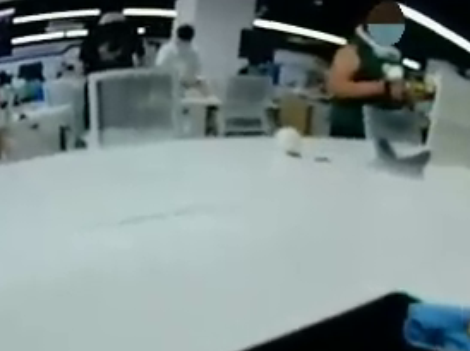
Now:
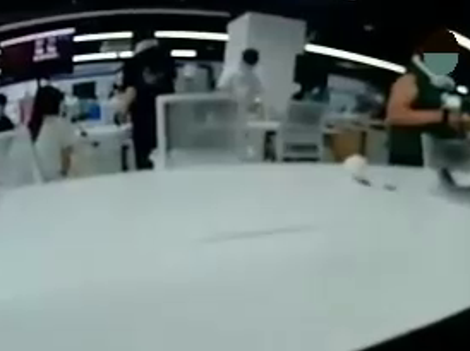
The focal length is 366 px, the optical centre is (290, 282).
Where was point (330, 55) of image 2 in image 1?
[278, 30]
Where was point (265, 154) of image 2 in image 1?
[206, 130]
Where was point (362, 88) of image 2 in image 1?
[312, 62]
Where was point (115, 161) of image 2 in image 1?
[54, 143]
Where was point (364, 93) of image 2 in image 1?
[314, 68]
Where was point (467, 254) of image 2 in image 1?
[398, 229]
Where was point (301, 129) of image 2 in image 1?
[243, 103]
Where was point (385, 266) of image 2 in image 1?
[297, 246]
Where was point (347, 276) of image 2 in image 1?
[250, 259]
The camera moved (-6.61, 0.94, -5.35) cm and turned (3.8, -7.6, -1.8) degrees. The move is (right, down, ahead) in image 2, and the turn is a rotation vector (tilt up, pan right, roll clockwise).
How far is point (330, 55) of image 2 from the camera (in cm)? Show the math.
Same point in image 1: (278, 30)
Lens distortion: too large to triangulate
Depth ≈ 469.1 cm
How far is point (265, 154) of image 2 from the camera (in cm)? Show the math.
Same point in image 1: (206, 130)
Lens distortion: too large to triangulate
Depth ≈ 313.8 cm
